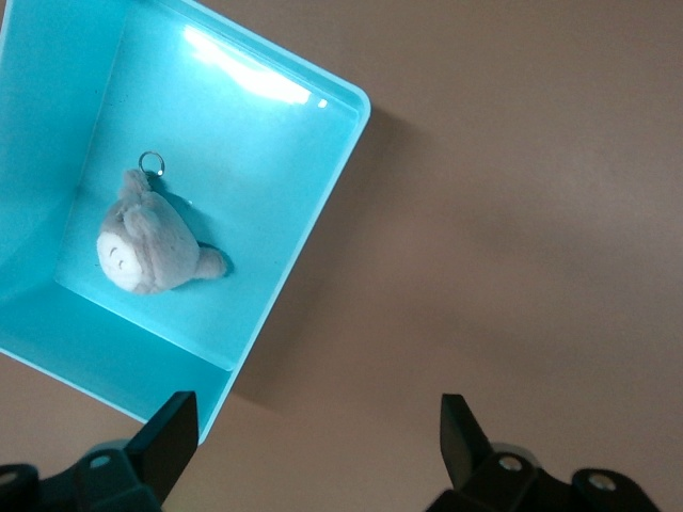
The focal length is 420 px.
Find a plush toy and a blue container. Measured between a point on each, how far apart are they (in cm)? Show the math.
Plush toy: pixel (151, 253), depth ~ 33.9 cm
Blue container: pixel (108, 80), depth ~ 37.1 cm
Gap across the image ~ 16.6 cm
Depth gap = 37.1 - 33.9 = 3.2 cm
Distance = sqrt(gap across the image**2 + depth gap**2) = sqrt(16.6**2 + 3.2**2) = 16.9 cm
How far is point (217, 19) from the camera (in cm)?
25.8
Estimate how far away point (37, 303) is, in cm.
40.6
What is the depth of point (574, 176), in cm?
35.7
